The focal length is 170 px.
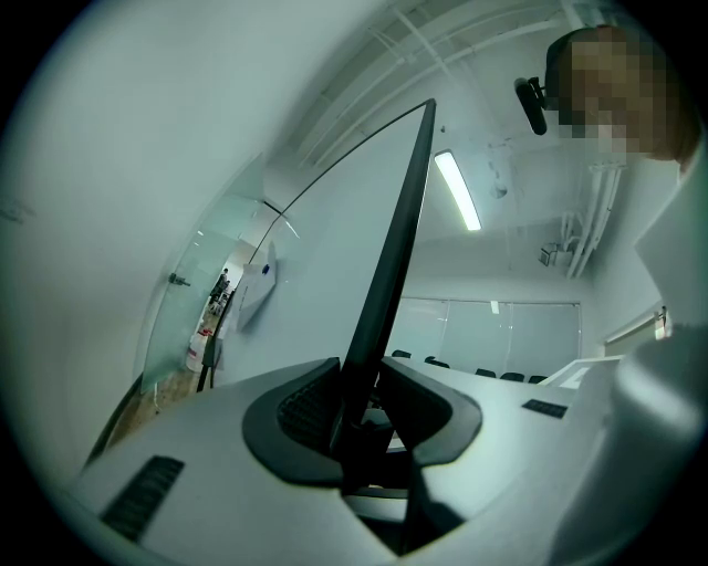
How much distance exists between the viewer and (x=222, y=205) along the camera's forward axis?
1.19 m

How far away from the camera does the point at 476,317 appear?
246.8 centimetres

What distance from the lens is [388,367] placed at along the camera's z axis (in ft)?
0.28

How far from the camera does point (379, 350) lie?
96 mm

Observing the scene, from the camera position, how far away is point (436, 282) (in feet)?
10.51

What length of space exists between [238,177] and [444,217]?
9.571 ft

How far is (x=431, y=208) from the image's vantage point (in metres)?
2.54

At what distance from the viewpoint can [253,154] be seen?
1.18 meters

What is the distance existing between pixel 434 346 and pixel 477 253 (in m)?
1.94

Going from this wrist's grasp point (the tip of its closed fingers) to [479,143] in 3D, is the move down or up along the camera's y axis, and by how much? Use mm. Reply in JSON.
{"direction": "up", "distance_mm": 1598}

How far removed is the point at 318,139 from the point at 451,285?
3.28 metres

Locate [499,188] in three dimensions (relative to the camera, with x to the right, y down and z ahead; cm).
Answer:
(186.0, -119.5, 163.0)

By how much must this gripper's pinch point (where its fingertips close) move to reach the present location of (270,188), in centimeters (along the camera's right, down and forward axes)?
(-124.6, -135.9, 195.1)

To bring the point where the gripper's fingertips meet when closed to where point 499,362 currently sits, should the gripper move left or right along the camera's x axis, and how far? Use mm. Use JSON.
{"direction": "right", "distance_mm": 2144}

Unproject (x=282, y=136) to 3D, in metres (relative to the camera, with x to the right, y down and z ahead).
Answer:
(-0.877, -1.689, 1.513)

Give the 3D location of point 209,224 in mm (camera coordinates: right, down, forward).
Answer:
(-1301, -483, 1154)

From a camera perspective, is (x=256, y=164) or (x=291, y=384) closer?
(x=291, y=384)

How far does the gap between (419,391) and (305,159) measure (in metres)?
2.91

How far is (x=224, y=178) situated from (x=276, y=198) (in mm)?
1193

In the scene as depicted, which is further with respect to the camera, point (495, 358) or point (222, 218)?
point (495, 358)

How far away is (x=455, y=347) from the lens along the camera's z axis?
2.47 m

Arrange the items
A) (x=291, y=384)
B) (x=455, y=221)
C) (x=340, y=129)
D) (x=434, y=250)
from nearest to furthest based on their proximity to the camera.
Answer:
1. (x=291, y=384)
2. (x=340, y=129)
3. (x=455, y=221)
4. (x=434, y=250)

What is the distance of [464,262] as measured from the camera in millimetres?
2964

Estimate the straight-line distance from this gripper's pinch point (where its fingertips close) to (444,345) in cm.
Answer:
311.0

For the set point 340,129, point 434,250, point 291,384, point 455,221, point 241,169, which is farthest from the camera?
point 434,250

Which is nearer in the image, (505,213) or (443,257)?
(505,213)

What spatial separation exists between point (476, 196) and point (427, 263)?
1.78 metres
